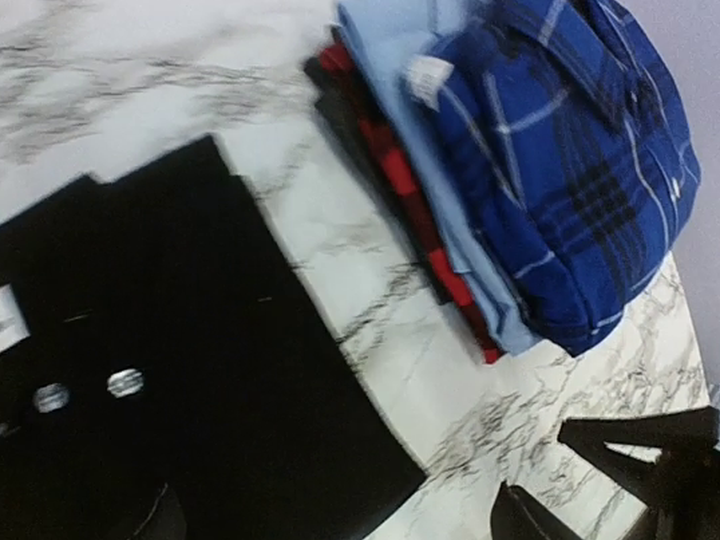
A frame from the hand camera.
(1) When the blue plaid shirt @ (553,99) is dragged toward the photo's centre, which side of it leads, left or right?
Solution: left
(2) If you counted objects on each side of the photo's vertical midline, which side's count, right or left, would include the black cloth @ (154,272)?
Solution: left
